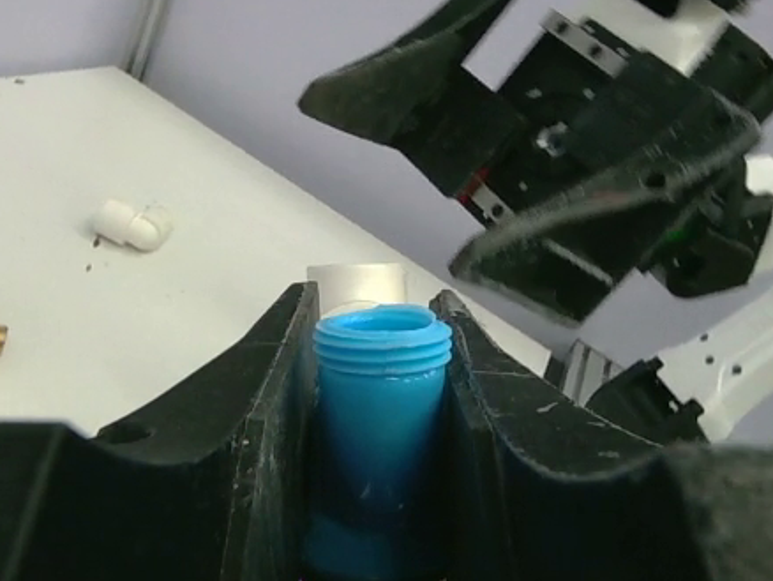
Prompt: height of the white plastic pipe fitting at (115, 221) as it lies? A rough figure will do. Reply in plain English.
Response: In this pose, the height of the white plastic pipe fitting at (115, 221) is 34 millimeters.

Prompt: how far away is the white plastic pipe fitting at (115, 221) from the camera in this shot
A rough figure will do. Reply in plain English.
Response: The photo places the white plastic pipe fitting at (115, 221) at a depth of 625 millimeters.

